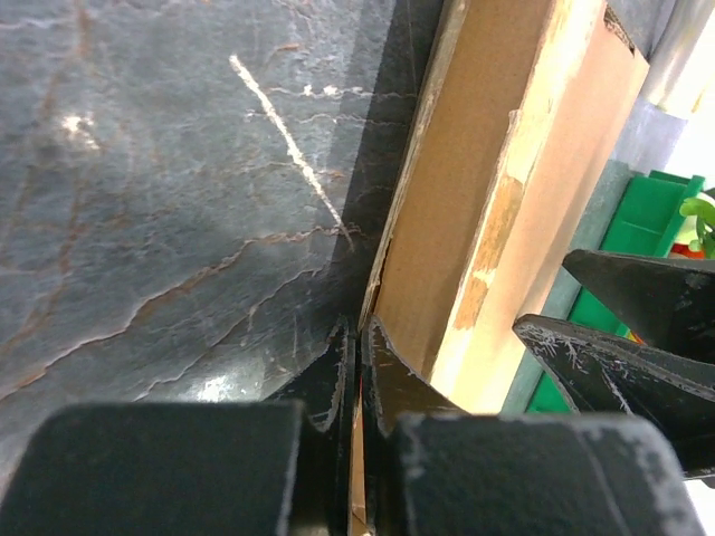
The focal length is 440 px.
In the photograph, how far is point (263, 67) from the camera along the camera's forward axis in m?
0.091

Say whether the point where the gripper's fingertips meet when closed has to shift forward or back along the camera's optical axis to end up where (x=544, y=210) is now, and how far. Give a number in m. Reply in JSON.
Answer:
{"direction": "forward", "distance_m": 0.024}

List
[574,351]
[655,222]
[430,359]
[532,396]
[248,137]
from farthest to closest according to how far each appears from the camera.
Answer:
[532,396] → [655,222] → [574,351] → [430,359] → [248,137]

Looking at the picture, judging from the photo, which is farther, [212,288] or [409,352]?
[409,352]

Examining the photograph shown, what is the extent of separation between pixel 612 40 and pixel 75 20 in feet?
0.563

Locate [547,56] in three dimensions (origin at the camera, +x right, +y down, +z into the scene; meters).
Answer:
(0.047, -0.055, 0.112)

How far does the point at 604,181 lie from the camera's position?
0.377m

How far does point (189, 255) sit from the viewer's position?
96mm

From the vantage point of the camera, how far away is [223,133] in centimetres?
9.1

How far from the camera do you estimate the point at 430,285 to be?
13.1cm

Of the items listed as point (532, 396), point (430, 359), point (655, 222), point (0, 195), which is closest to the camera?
point (0, 195)

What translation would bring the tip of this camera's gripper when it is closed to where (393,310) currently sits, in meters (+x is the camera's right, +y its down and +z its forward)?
(0.012, -0.006, -0.010)

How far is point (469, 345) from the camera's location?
0.533ft

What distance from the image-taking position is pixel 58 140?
69 millimetres

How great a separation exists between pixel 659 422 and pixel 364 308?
111 mm

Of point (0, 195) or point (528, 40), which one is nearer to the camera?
point (0, 195)

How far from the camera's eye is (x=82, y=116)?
7.1 cm

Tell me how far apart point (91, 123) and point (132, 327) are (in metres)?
0.042

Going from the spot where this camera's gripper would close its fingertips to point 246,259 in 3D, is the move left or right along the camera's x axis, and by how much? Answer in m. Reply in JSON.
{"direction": "left", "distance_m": 0.027}

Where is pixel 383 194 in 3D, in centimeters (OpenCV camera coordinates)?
(0.6, -2.4, 14.2)

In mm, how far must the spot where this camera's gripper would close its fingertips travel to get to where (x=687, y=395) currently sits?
124

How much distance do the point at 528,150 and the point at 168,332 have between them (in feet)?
0.359

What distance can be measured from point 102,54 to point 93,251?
0.112ft

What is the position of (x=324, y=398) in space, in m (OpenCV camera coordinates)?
(-0.007, 0.024, 0.081)

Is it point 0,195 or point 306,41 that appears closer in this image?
point 0,195

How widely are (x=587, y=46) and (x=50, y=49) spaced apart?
143 millimetres

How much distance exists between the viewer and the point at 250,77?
0.090m
